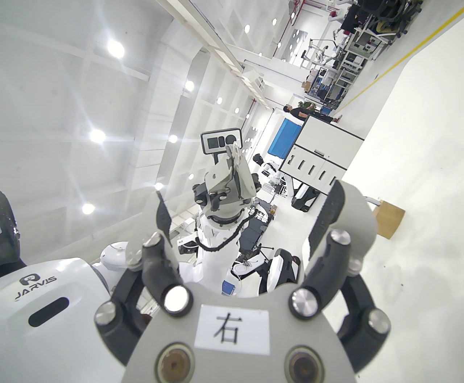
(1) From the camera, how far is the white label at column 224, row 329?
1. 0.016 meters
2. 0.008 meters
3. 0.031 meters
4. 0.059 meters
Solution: 4. 0.059 meters
